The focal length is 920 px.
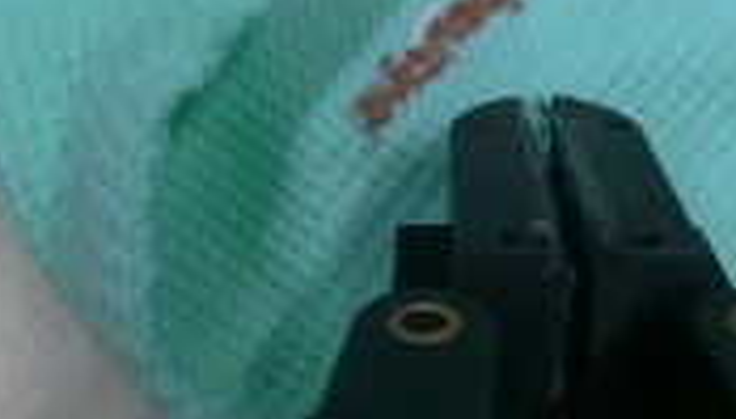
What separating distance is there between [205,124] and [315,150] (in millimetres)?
12

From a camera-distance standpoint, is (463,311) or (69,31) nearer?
(463,311)

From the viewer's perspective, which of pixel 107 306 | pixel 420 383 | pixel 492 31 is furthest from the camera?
pixel 492 31

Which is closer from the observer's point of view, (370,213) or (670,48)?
(370,213)

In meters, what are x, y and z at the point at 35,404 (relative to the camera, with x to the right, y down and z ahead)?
(-0.038, 0.022, 0.113)

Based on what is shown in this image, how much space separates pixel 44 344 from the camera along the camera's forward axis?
114 mm

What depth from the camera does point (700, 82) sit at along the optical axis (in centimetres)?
12.0

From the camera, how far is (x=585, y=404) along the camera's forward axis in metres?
0.076

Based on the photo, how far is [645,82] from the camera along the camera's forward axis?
0.119 metres

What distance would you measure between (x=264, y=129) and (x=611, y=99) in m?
0.043

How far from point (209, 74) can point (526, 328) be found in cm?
4.1

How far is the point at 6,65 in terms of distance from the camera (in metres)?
0.097

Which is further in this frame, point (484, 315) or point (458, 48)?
point (458, 48)

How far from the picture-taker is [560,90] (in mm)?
105

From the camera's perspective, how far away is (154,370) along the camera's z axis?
0.093 meters

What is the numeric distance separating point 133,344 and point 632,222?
49 mm

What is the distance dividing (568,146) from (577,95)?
0.021m

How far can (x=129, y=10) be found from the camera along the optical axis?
0.322 ft

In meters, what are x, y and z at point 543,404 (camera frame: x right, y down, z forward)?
(0.014, 0.016, 0.075)

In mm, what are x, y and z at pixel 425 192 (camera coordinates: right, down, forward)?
(6, -2, 99)

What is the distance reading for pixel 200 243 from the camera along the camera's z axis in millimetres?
98

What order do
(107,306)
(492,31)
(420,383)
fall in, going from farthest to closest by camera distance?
(492,31)
(107,306)
(420,383)
